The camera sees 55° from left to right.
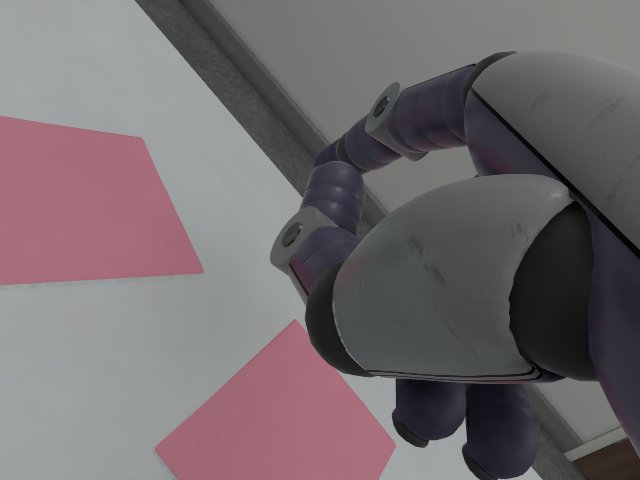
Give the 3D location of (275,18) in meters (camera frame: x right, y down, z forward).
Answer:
(-0.180, -0.894, 2.480)

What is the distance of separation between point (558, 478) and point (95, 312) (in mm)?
2493

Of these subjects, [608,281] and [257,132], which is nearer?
[608,281]

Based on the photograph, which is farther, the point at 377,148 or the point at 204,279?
the point at 204,279

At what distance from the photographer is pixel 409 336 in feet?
0.316

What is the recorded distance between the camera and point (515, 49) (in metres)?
2.194

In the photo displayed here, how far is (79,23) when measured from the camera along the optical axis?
0.614 meters

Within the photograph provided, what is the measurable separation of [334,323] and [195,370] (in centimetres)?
36.2

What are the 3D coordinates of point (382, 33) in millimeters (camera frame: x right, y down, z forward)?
(239, -788, 2345)

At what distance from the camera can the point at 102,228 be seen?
473 mm

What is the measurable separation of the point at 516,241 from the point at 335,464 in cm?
45.8

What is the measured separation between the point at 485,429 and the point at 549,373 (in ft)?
0.152

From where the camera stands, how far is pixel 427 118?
0.501 feet

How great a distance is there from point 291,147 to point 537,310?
8.151ft

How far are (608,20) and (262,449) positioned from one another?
6.874 ft

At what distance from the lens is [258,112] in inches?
98.65

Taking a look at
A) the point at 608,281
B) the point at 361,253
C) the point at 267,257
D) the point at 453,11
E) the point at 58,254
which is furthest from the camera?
the point at 453,11

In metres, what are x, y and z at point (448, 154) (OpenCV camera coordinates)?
(0.503, -0.335, 2.404)

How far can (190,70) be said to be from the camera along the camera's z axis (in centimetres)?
71.5

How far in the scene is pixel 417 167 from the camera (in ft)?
8.093

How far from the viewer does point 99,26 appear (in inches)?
25.05

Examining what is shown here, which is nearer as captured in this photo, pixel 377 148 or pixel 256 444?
pixel 377 148

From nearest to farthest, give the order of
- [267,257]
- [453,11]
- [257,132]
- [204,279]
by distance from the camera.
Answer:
[204,279]
[267,257]
[453,11]
[257,132]
